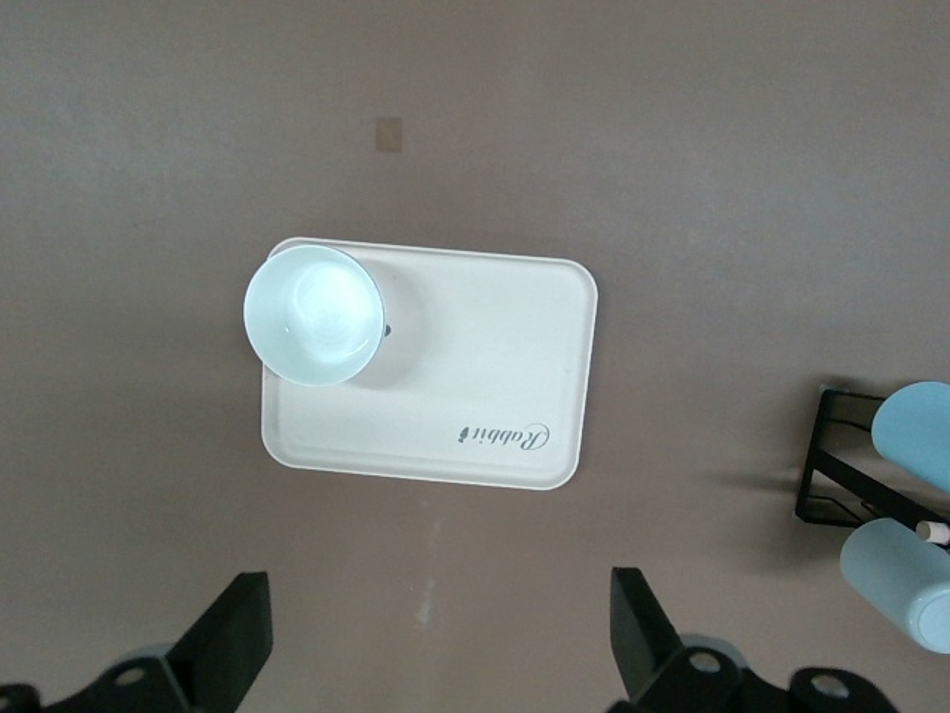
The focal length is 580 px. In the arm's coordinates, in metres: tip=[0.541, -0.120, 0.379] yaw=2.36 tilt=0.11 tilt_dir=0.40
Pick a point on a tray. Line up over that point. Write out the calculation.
Tray: pixel (490, 373)
Spot straight below the gripper: (485, 351)
Offset right in the image ≈ 0.004 m
Offset up in the image ≈ -0.021 m
Image right, in the arm's axes = (cos(yaw), sin(yaw)) = (cos(2.36), sin(2.36)) = (-0.710, 0.704)
Image up, in the arm's axes = (-sin(yaw), cos(yaw)) = (-0.704, -0.710)
Move = offset right × image right + offset up × image up = 0.004 × (-0.710, 0.704) + (-0.021) × (-0.704, -0.710) = (0.012, 0.018) m
New position = tip + move = (0.541, -0.120) + (0.012, 0.018) = (0.553, -0.102) m
Distance to move = √(0.012² + 0.018²) = 0.022 m
Lined up before moving (within 0.02 m)? 0.022 ≥ 0.02, so no
